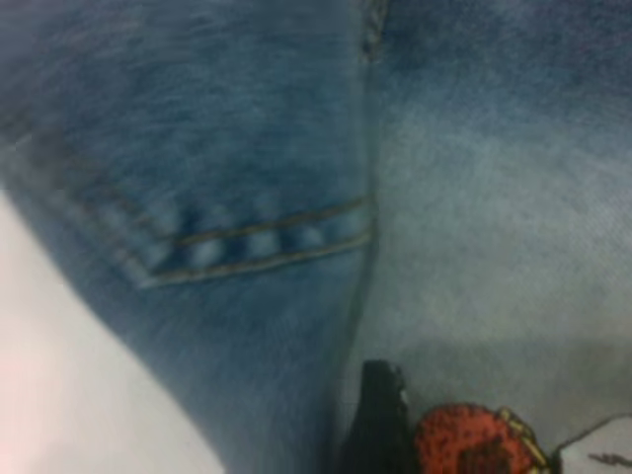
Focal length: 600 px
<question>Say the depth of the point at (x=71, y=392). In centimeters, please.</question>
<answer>17.0 cm.</answer>
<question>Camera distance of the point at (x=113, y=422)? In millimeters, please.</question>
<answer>165 mm.</answer>
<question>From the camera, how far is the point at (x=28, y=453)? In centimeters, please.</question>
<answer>16.7 cm.</answer>
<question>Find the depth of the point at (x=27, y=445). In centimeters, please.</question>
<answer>16.8 cm.</answer>
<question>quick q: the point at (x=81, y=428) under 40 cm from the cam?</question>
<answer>Yep.</answer>
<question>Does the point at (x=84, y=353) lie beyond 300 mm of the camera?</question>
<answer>Nope.</answer>
